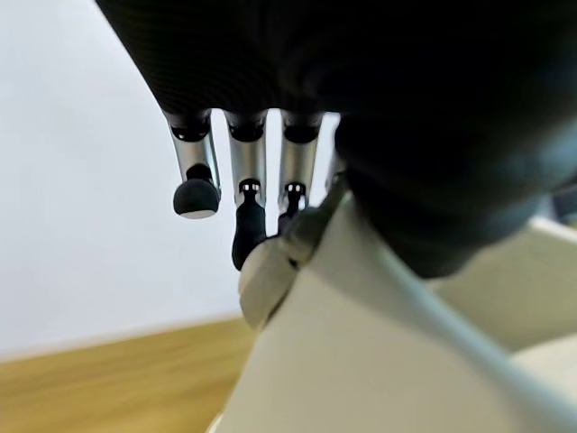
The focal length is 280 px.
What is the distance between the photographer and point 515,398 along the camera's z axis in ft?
0.15

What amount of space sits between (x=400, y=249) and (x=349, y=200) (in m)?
0.02

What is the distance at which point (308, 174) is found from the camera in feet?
0.50

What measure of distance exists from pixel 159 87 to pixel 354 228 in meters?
0.06

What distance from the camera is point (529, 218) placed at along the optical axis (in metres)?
0.06

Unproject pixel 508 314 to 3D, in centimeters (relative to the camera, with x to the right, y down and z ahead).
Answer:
(9.6, 3.6, 12.7)

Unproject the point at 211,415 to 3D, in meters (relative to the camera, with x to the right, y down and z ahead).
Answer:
(-0.055, 0.120, 0.187)

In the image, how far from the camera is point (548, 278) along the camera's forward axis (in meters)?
0.12

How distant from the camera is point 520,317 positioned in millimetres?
126

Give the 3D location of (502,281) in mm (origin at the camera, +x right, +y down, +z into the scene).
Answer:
(93, 21, 125)

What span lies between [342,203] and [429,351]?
4.0cm

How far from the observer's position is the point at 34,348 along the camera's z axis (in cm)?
19.6

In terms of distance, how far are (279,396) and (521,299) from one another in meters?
0.12

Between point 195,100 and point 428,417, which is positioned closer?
point 428,417

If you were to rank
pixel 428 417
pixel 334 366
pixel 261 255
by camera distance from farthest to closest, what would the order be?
pixel 261 255 → pixel 334 366 → pixel 428 417

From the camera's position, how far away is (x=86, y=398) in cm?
17.7

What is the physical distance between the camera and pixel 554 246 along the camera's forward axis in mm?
118

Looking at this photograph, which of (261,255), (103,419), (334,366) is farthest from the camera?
(103,419)

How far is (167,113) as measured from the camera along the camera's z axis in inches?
3.49

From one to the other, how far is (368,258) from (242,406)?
4.9 cm

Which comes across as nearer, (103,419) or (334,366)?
(334,366)

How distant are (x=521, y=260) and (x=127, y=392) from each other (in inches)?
9.25
